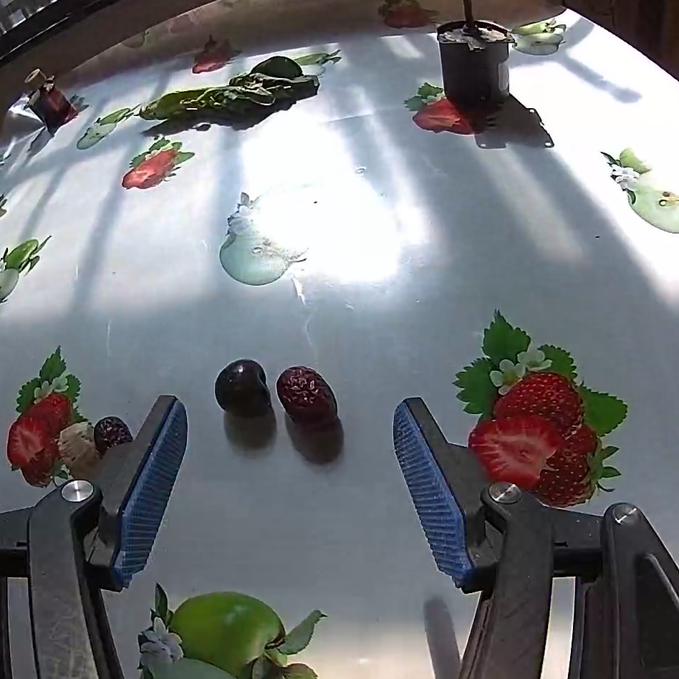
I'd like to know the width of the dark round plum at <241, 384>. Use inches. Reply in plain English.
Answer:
About 0.9 in across.
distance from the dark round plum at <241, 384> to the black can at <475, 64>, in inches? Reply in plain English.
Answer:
It comes to 11.1 in.
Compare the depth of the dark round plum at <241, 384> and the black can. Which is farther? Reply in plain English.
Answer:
Farther: the black can
